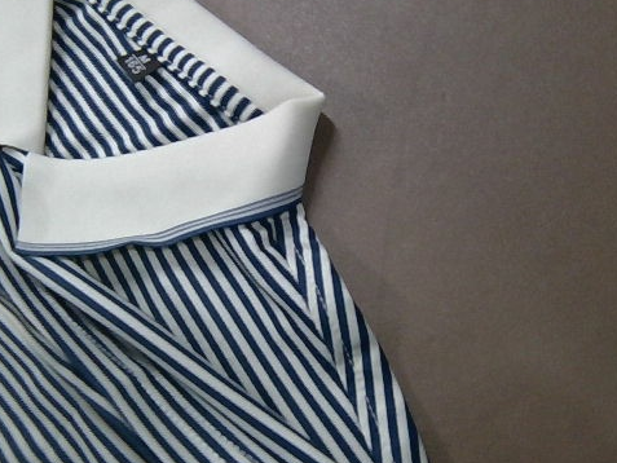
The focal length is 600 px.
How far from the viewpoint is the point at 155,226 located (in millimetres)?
224

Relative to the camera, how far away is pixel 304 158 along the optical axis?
22.1 cm

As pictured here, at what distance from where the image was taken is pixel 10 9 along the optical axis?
26.6 centimetres

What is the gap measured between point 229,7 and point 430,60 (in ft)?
0.29

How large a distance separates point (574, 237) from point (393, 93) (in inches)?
3.21

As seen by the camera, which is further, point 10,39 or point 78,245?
point 10,39

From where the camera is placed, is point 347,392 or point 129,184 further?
point 129,184

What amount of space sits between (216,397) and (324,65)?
133 millimetres

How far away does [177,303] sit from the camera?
0.22m

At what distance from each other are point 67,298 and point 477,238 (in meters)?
0.15

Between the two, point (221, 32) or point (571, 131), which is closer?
point (571, 131)

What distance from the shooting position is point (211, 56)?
24.1cm

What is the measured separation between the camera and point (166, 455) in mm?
201

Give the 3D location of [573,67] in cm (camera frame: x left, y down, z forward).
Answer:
(-9.3, -5.8, 21.8)

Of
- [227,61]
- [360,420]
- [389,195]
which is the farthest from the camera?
[227,61]

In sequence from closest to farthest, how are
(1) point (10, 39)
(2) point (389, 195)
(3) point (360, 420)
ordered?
1. (3) point (360, 420)
2. (2) point (389, 195)
3. (1) point (10, 39)

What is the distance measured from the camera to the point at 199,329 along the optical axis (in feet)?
0.70

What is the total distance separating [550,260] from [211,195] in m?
0.12

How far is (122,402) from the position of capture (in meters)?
0.21

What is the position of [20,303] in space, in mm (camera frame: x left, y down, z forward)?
(114, 28, 229)

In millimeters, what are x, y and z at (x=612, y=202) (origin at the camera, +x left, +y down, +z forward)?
(-100, -9, 203)

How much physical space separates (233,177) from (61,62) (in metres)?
0.11

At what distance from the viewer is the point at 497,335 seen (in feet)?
0.65
